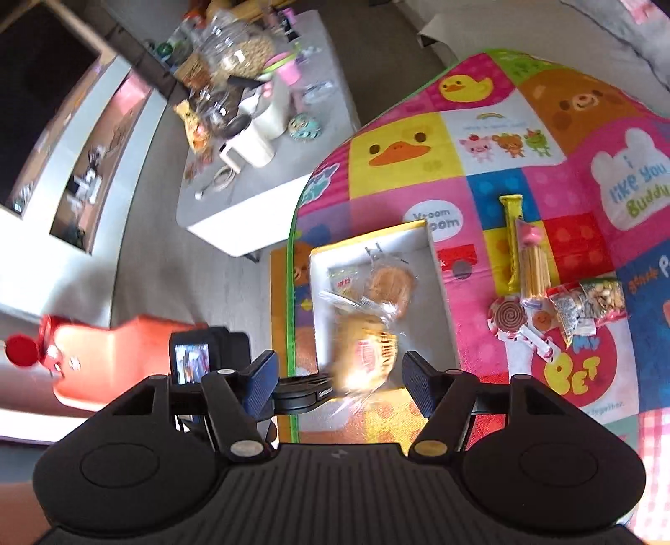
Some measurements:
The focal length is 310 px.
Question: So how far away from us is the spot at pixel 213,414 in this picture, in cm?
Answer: I'd say 6.8 centimetres.

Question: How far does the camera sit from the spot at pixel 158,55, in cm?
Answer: I'd say 210.6 centimetres.

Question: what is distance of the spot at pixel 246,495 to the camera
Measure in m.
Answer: 0.043 metres.

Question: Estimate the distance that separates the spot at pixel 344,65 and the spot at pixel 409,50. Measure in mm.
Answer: About 365 millimetres apart.

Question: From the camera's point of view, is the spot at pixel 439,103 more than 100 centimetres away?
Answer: no

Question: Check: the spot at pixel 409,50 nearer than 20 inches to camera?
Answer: no

